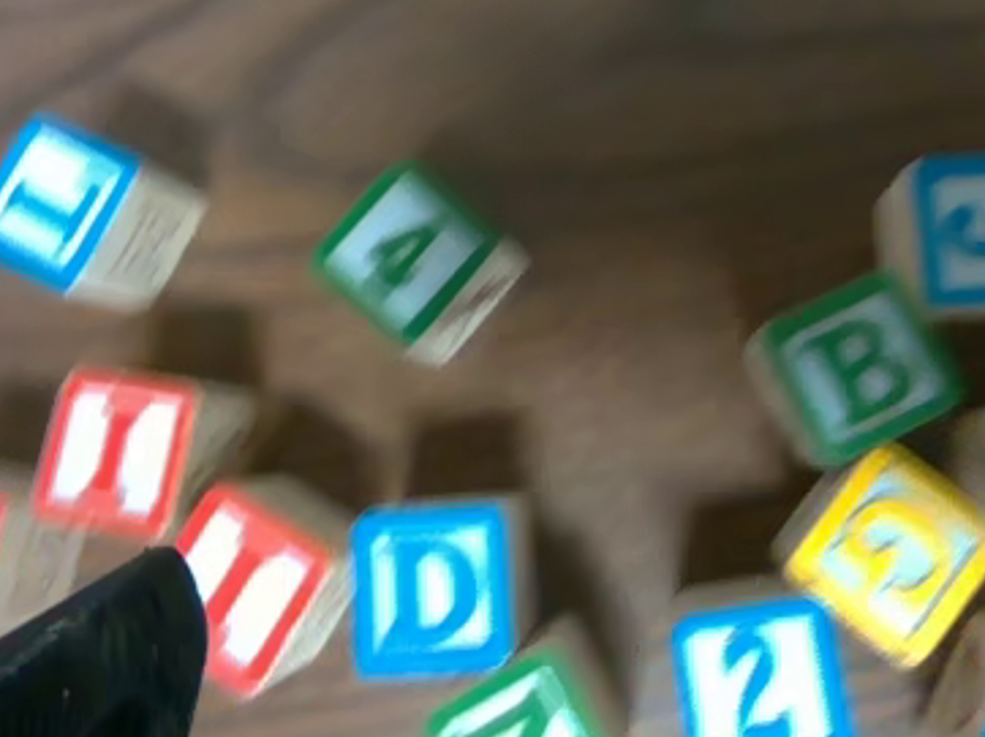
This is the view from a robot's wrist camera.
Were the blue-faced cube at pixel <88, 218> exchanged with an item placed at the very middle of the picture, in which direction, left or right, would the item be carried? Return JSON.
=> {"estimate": "left"}
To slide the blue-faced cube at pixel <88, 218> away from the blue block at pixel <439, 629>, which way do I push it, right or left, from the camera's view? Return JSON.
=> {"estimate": "left"}
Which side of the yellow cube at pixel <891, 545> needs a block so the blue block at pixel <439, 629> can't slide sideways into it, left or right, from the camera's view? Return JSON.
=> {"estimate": "left"}
